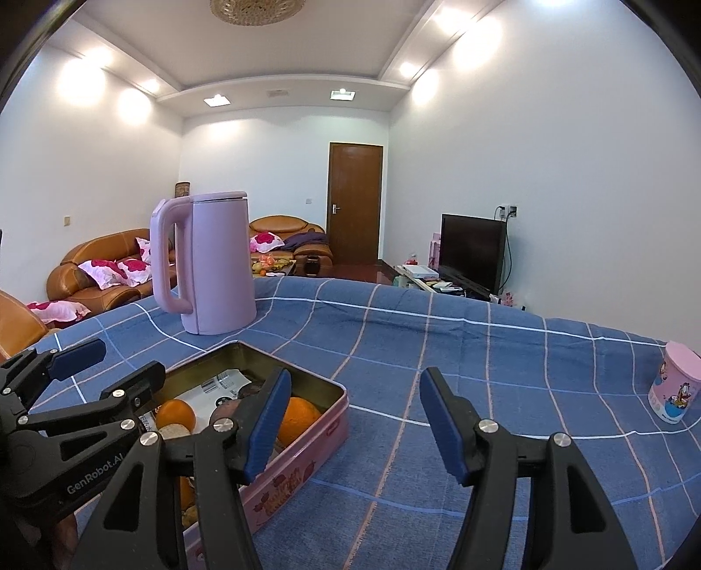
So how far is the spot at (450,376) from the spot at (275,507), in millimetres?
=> 239
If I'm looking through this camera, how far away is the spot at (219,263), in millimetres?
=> 356
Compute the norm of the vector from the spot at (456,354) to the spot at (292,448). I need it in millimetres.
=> 252
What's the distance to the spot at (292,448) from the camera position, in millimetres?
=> 145
